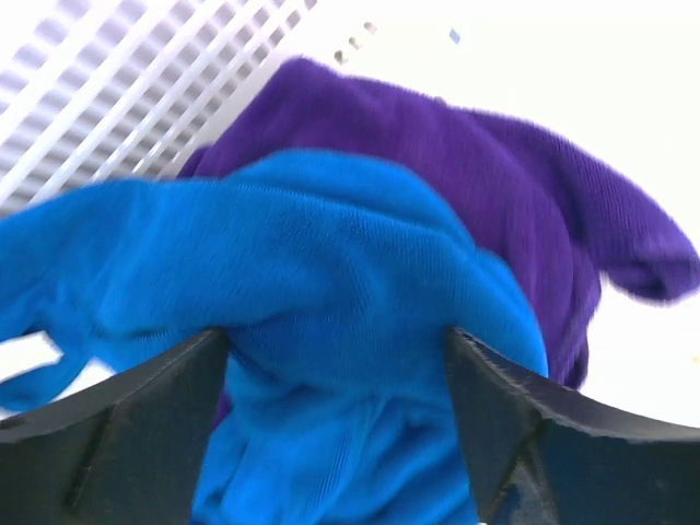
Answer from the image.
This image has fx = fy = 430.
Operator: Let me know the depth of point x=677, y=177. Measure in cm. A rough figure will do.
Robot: 19 cm
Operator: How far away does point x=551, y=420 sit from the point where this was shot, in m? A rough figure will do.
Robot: 0.07 m
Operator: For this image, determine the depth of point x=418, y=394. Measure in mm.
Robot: 151 mm
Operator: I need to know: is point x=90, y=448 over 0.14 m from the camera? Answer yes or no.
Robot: No
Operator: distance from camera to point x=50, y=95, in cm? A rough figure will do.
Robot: 14 cm
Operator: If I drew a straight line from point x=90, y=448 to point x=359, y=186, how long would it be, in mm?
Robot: 102 mm
